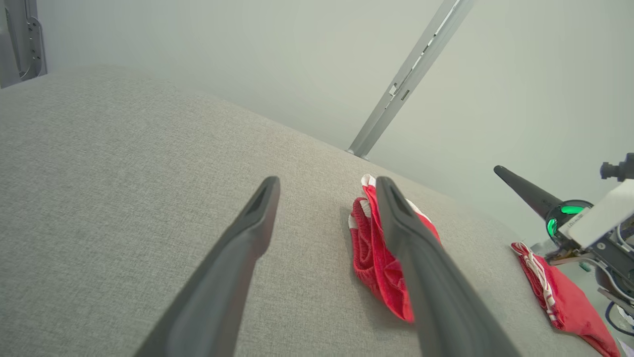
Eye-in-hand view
> I'd like the distance from the camera to the garment at pixel 371,247. [inches]
approx. 10.5in
> I'd like the distance from the camera to point 262,327. [inches]
approx. 7.8in
> I'd like the distance from the camera to point 522,324. [inches]
approx. 13.5in
> I'd like the distance from the camera to point 273,140. [inches]
approx. 16.3in
